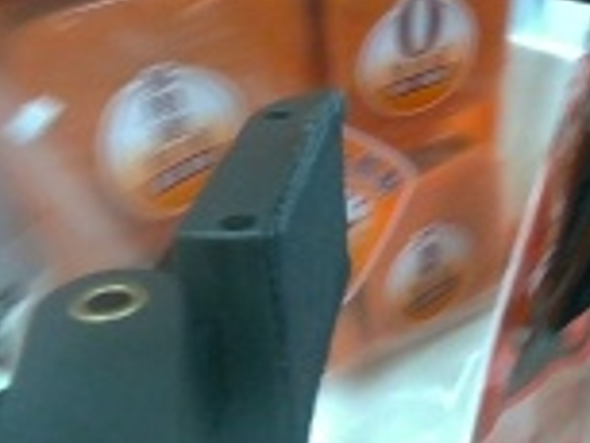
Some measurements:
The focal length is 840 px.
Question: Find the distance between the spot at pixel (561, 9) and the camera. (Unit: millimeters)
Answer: Approximately 414 mm

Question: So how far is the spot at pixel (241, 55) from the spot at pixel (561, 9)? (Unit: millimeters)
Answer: Approximately 268 mm

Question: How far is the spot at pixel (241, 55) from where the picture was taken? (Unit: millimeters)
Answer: Approximately 203 mm

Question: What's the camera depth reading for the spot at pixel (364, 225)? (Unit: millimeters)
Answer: Approximately 248 mm

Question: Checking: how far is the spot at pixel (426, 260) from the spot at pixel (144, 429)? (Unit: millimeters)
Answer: Approximately 210 mm

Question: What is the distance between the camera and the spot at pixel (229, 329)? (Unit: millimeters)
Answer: Approximately 84 mm

